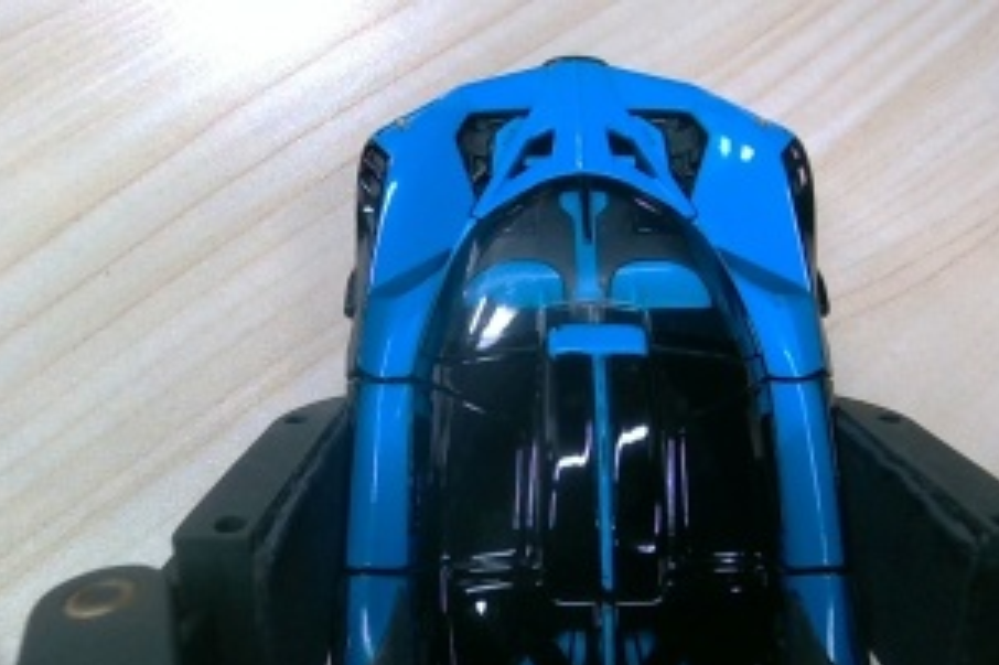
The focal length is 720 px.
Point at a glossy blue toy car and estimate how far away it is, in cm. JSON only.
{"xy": [600, 633], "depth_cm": 7.3}
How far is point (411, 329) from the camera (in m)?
0.09
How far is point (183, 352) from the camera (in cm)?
12.1
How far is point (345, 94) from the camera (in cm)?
13.9
